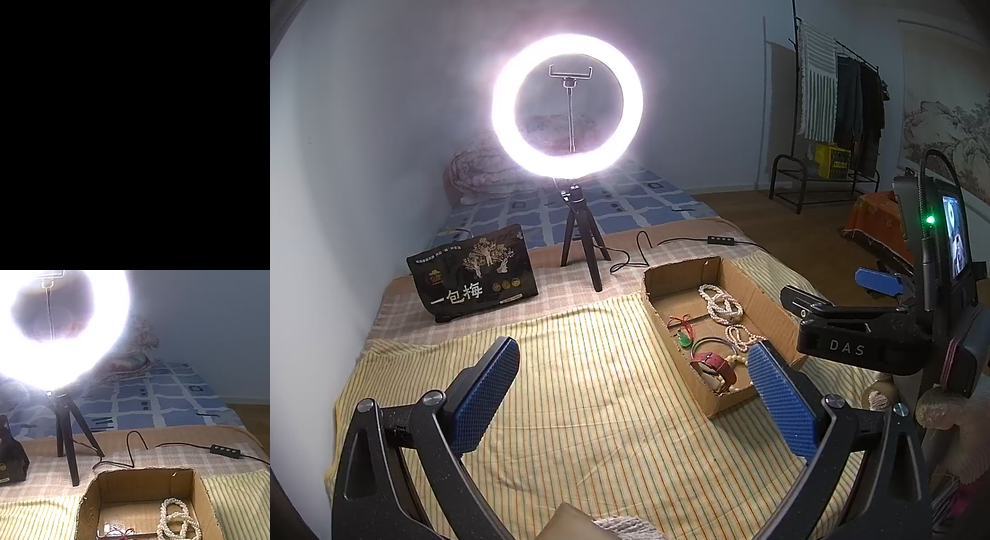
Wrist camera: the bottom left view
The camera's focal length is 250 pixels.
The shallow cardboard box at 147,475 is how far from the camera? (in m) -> 0.392
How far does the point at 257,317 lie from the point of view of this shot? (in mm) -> 1608
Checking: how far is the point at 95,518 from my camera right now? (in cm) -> 34.9
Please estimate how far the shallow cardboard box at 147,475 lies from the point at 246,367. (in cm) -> 162.8
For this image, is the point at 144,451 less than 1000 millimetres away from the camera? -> Yes.
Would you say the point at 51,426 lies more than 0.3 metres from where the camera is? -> Yes.
